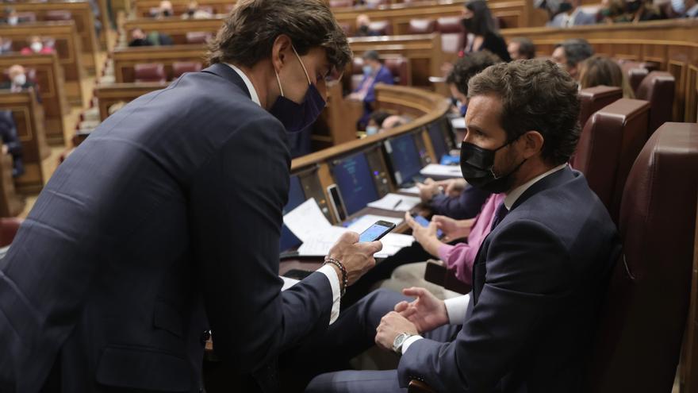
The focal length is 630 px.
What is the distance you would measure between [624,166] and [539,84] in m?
0.28

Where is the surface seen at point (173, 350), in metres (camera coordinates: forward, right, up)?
(0.72, -0.20, -0.18)

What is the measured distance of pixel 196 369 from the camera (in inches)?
30.2

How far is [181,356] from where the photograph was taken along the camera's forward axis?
73cm

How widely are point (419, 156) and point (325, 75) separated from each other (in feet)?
5.08

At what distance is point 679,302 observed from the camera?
0.77 meters

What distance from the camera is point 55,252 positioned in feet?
2.18

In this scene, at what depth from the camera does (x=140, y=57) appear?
17.0 feet

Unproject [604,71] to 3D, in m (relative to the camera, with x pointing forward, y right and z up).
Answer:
(1.92, 0.78, 0.38)

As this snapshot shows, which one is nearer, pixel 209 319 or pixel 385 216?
pixel 209 319

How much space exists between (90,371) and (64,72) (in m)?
6.31

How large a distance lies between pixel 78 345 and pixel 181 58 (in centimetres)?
486

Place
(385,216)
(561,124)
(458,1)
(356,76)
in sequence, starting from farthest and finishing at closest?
(458,1), (356,76), (385,216), (561,124)

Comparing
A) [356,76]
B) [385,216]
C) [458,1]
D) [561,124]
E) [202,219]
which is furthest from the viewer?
[458,1]

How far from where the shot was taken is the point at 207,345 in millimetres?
1086

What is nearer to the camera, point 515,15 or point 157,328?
point 157,328

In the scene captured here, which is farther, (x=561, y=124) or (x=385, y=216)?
(x=385, y=216)

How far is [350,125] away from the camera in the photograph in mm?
3865

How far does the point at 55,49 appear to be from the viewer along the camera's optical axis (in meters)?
6.22

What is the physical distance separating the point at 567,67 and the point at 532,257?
2.04m

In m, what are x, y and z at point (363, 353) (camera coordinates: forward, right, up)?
(1.40, 0.03, -0.35)

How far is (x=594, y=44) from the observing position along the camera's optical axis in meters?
3.96

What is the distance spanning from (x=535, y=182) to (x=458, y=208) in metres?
0.93
